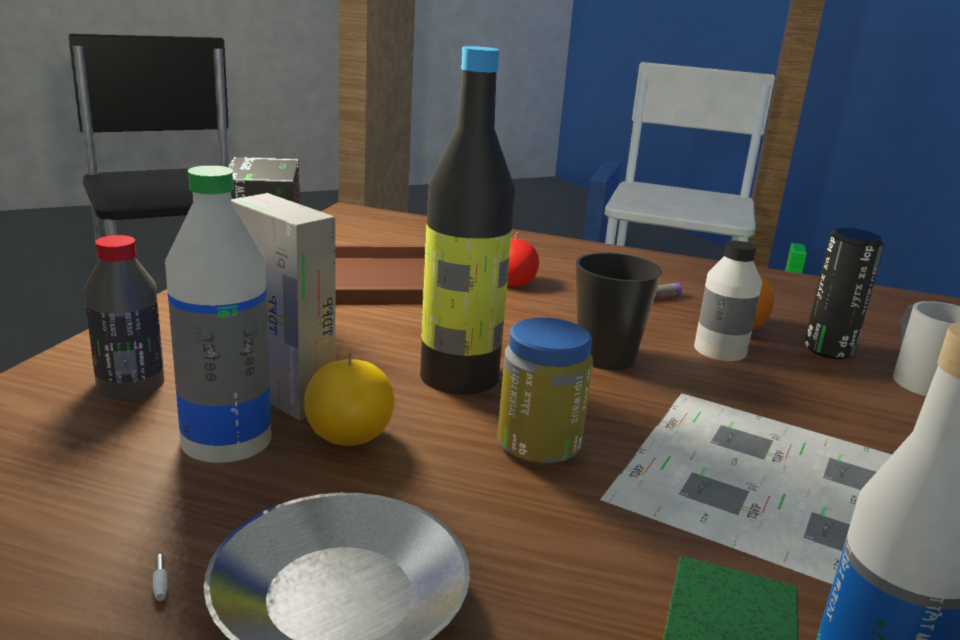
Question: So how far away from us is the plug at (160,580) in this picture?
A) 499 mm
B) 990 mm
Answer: A

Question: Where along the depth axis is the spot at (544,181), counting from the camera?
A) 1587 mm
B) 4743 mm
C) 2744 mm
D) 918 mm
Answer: B

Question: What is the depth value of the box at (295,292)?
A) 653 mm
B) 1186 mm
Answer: A

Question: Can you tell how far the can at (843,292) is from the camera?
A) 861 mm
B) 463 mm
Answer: A

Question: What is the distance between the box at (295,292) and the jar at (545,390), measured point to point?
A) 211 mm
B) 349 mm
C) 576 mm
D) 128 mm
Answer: A

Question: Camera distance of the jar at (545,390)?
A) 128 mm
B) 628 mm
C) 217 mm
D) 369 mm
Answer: B

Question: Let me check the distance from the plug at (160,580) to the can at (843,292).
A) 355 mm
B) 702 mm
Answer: B

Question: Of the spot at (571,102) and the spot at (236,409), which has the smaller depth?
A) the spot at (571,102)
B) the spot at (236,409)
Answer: B

